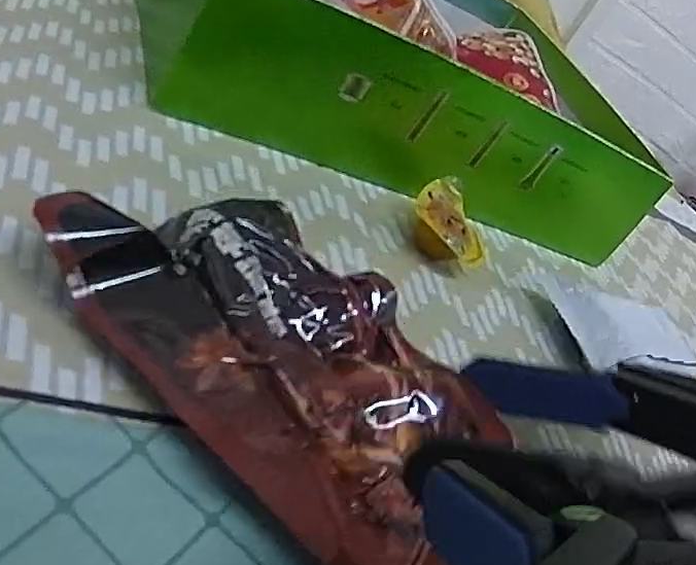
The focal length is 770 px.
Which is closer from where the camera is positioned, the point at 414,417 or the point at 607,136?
the point at 414,417

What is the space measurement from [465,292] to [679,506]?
0.183 metres

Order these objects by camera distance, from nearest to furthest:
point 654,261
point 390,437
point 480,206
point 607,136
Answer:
1. point 390,437
2. point 480,206
3. point 607,136
4. point 654,261

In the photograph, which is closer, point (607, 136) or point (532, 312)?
point (532, 312)

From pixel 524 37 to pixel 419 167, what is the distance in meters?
0.176

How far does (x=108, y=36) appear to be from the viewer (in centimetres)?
31.7

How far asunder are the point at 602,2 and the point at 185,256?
0.880 m

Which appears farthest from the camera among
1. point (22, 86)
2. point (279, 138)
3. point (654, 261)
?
point (654, 261)

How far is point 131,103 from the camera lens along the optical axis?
286 mm

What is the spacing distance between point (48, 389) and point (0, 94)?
0.127 meters

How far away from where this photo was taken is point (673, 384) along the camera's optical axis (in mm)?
242

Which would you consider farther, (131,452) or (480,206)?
(480,206)

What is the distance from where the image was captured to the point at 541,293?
36.6 centimetres

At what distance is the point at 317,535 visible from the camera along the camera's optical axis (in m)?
0.177

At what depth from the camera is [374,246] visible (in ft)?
1.002

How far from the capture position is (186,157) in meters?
0.279

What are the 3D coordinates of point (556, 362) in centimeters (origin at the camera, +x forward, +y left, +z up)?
(32.7, -9.2, -3.4)

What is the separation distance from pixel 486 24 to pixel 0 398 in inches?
18.52

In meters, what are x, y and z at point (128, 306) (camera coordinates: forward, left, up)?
(0.193, 0.057, -0.006)

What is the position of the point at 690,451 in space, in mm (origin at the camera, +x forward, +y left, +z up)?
(229, -113, -54)

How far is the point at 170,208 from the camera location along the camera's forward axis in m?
0.253

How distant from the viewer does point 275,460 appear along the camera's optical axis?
0.605 ft

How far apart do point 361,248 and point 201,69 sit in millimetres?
93
